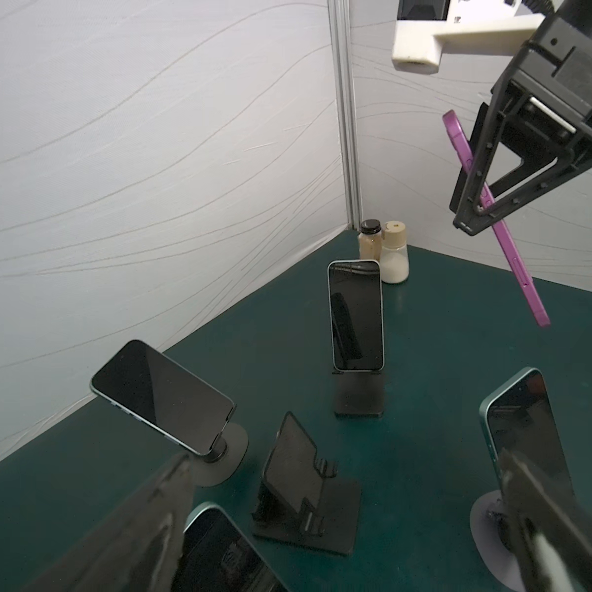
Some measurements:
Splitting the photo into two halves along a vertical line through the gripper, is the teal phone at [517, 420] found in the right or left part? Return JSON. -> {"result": "right"}
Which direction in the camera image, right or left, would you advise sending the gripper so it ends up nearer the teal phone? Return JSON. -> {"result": "right"}
